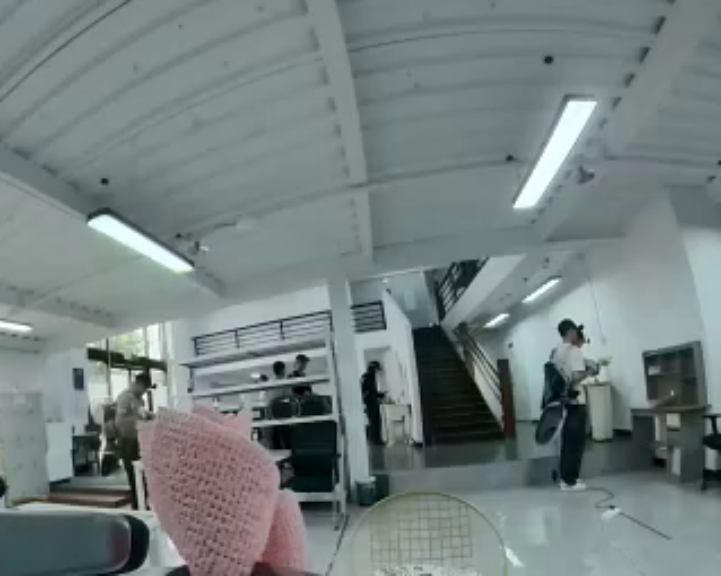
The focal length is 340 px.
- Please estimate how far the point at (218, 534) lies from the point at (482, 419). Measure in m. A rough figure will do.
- About 6.0 metres
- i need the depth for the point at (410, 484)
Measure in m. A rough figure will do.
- About 3.5 metres
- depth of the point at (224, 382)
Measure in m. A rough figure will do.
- About 4.0 metres
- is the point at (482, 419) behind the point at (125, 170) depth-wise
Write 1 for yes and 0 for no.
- 1
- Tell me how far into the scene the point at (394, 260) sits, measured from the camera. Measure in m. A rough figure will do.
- About 4.2 metres
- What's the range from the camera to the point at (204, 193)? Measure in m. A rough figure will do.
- About 2.6 metres
